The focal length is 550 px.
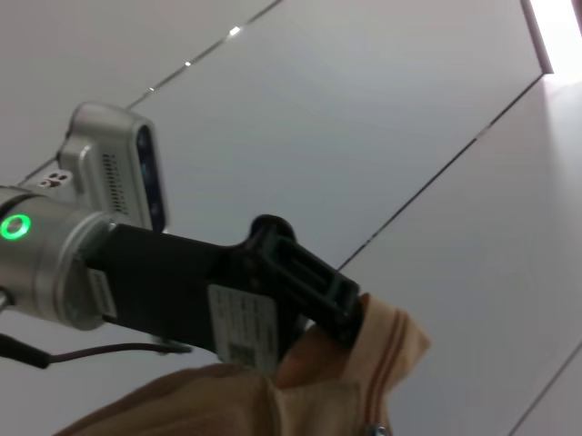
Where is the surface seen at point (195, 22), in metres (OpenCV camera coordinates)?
(-0.135, -0.260, 0.731)

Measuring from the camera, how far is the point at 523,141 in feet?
3.108

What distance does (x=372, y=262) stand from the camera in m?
0.893

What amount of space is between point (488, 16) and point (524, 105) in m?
0.175

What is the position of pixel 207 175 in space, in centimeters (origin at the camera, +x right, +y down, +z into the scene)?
(-12.6, -6.2, 77.8)

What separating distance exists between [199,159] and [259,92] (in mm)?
132

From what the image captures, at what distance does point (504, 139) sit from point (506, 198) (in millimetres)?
164

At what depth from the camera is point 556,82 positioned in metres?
1.040

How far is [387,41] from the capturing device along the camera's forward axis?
34.87 inches

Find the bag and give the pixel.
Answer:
(228, 400)

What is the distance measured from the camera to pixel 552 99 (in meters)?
1.005

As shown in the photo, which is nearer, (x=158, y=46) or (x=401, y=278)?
(x=158, y=46)

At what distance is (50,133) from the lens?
0.672 m

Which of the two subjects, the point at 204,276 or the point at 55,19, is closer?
the point at 204,276

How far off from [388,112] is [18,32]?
547mm

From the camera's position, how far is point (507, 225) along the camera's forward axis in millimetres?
813

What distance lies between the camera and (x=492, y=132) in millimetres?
1009

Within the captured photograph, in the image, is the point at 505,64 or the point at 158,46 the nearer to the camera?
the point at 158,46
